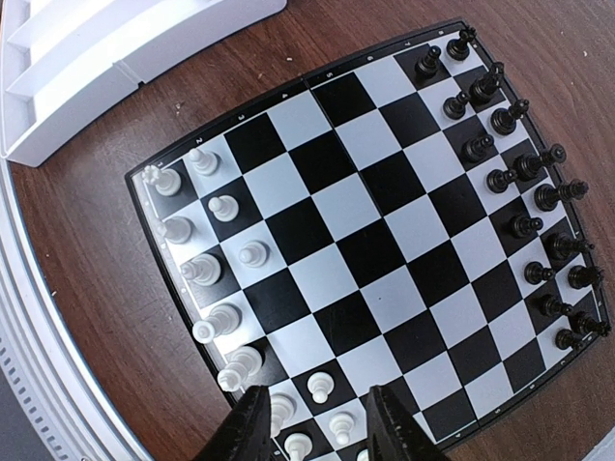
[INFO] the spot at pixel (435, 270) z-depth: 19cm
[INFO] the spot at pixel (458, 422) z distance from camera: 18cm
[INFO] Euclidean the spot at pixel (458, 422)–the spot at pixel (483, 294): 9cm
[INFO] the spot at pixel (431, 264) camera depth: 19cm
[INFO] the spot at pixel (290, 427) depth (from camera): 19cm
[INFO] distance camera to the spot at pixel (304, 442): 18cm
[INFO] the spot at pixel (319, 131) / the spot at pixel (304, 442) distance: 20cm
[INFO] the spot at pixel (290, 427) ↔ the spot at pixel (431, 264) distance: 14cm
